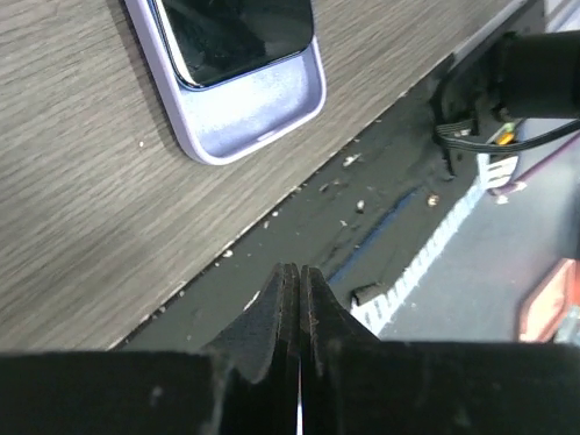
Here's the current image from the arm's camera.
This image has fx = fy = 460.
Between the surface at (563, 172) and the surface at (305, 31), the lens is nearest to the surface at (305, 31).
Between the surface at (314, 134) and the surface at (550, 86), the lens is nearest to the surface at (314, 134).
Between the surface at (229, 230) and the surface at (95, 285), the lens is nearest to the surface at (95, 285).
